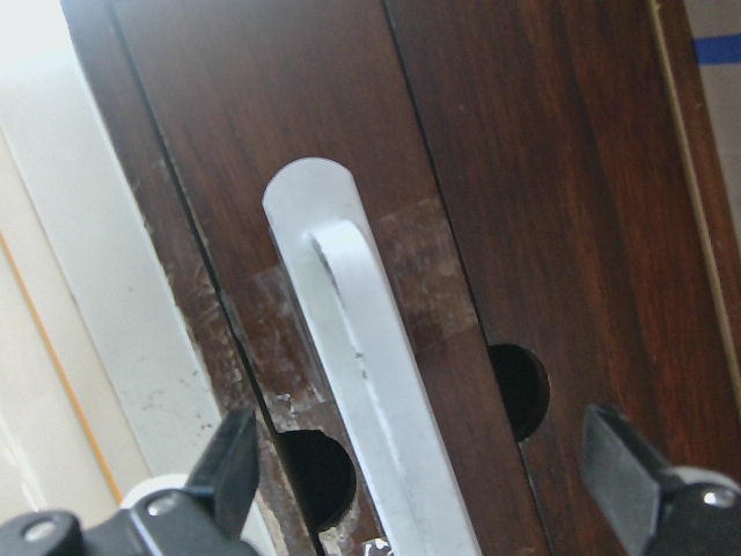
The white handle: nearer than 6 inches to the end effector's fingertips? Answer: yep
